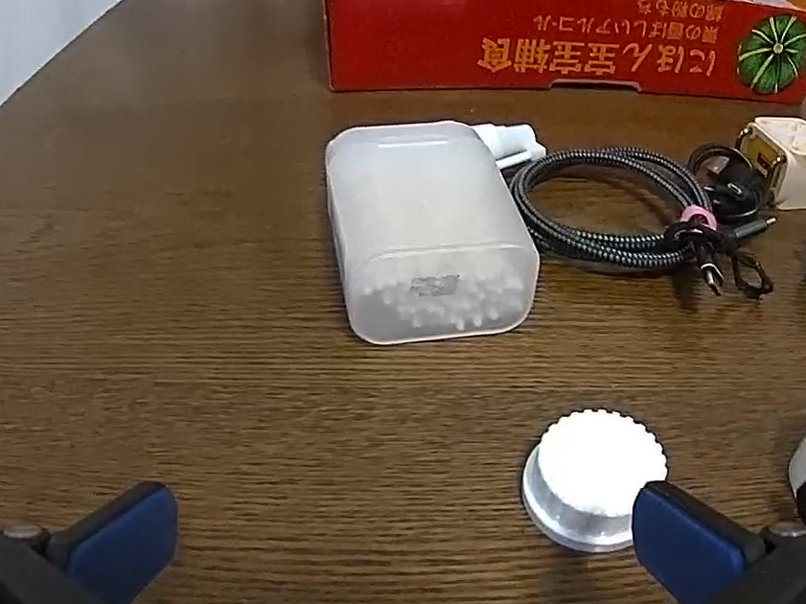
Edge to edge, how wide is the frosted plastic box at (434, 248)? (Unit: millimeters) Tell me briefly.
Best guess: 64 millimetres.

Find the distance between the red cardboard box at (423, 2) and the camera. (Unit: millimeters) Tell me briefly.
I'd say 370 millimetres.

